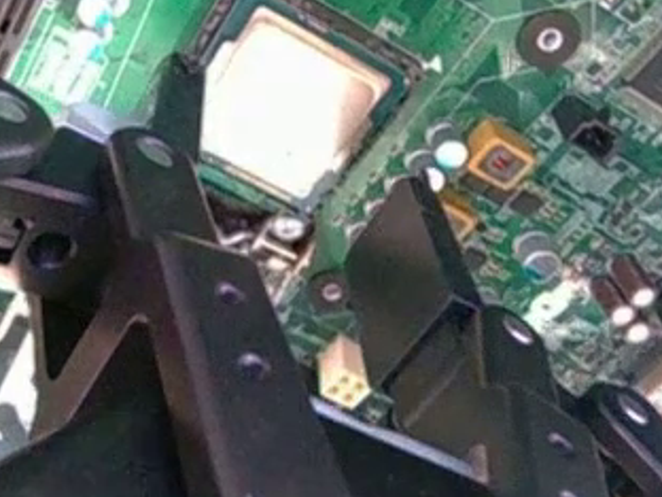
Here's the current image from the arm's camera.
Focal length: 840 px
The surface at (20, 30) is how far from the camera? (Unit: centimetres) It's about 15.2 centimetres away.
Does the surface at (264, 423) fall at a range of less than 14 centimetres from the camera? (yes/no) yes
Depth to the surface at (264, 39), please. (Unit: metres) I'd estimate 0.156 metres.
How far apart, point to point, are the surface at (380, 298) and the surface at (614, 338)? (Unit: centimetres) I'd say 9.7 centimetres.
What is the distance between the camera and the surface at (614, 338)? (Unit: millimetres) Approximately 217 millimetres.
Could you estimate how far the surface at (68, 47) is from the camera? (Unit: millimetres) About 162 millimetres from the camera.
